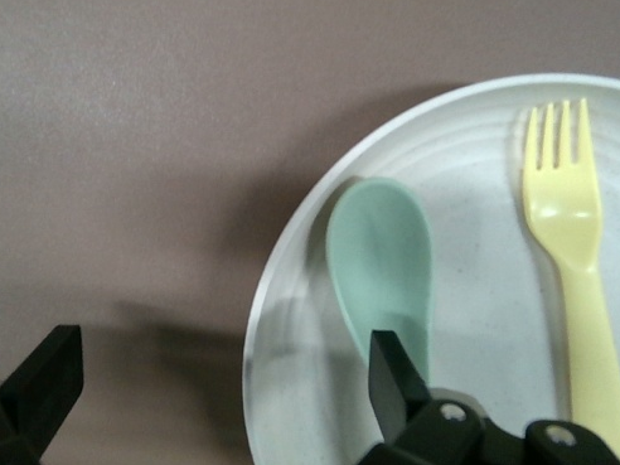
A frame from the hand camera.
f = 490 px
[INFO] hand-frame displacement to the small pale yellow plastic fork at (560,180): 120 mm right; 58 mm up; 17 mm forward
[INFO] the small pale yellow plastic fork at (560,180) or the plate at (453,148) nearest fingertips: the plate
